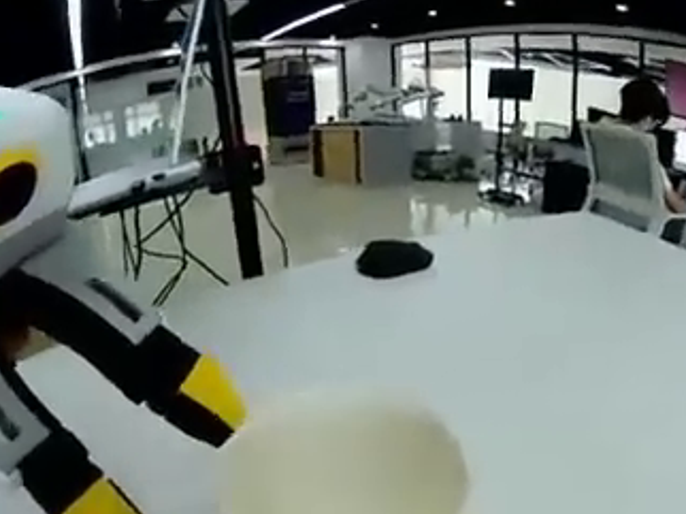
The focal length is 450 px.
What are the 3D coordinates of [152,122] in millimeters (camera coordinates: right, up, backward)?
(-2318, 1833, -5202)

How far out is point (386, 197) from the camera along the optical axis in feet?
13.88

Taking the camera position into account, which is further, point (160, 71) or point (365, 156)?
point (160, 71)

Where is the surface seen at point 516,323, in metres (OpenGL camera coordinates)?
(0.176, -0.059, -0.429)

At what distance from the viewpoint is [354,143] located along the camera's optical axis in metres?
4.63

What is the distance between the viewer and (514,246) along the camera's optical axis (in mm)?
662

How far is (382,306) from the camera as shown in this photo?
0.47m

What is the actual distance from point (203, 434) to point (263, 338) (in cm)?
25.4

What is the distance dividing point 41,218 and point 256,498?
12.1cm

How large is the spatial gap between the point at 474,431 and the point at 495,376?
0.242 feet

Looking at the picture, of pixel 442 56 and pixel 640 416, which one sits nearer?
pixel 640 416

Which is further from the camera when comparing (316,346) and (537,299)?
(537,299)

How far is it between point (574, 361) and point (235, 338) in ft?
1.05

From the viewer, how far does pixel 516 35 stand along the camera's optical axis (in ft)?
15.29

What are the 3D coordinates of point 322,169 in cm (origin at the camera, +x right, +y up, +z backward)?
(-21.8, 100.9, -508.8)

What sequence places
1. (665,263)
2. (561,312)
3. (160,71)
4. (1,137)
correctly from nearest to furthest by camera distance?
(1,137)
(561,312)
(665,263)
(160,71)

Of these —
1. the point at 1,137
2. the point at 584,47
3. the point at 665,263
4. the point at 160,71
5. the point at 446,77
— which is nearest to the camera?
the point at 1,137

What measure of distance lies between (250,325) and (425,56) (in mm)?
6192

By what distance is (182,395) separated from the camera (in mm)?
162

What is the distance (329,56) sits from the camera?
238.97 inches

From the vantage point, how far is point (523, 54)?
4.67 m

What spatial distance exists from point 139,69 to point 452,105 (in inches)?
157.46

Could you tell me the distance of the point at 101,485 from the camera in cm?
11.7
